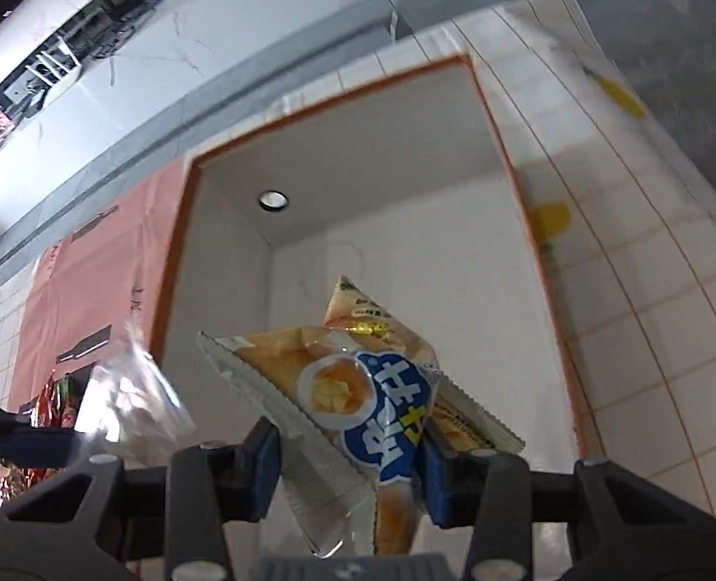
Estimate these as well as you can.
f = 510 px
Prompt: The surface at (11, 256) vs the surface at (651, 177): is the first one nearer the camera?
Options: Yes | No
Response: No

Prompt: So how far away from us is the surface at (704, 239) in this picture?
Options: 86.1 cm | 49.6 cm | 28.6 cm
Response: 28.6 cm

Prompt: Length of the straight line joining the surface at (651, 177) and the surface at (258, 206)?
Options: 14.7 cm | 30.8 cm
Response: 30.8 cm

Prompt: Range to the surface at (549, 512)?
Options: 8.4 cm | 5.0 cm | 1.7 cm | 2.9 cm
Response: 8.4 cm

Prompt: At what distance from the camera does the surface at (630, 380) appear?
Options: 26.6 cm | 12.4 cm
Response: 26.6 cm

